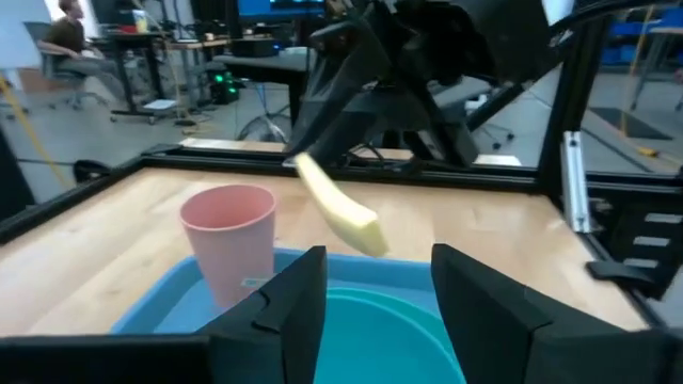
| gripper-frame in-plane fingertip move to the teal bowl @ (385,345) | Right 0.016m and down 0.107m. |
| the light-blue tray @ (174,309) vertical displacement from fingertip boresight, wrist camera | Down 0.164m. |
| the pink cup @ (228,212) horizontal offset from tool tip | Left 0.124m. |
| required lateral move for the light-blue tray | Left. |
| the light-blue tray forward offset from the jaw tips along the tool axis | 0.181m. |
